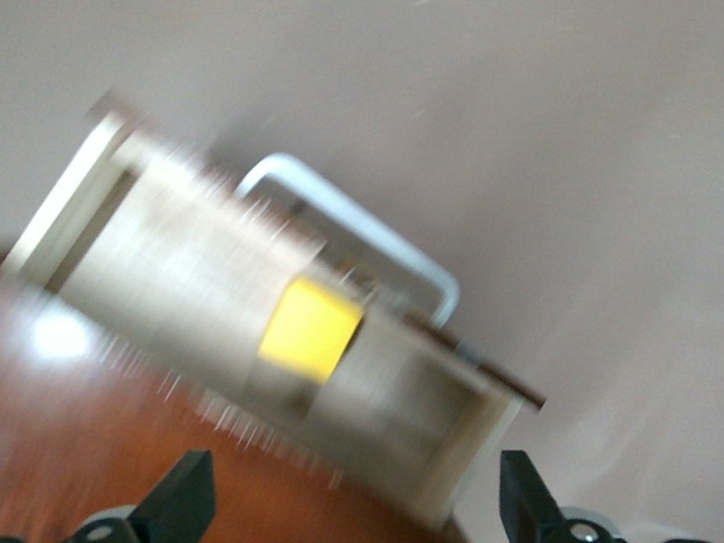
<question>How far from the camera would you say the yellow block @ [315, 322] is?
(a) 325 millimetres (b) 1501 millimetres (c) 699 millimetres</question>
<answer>(a) 325 millimetres</answer>
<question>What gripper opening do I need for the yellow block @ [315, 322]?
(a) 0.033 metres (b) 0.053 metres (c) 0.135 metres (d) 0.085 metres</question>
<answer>(b) 0.053 metres</answer>
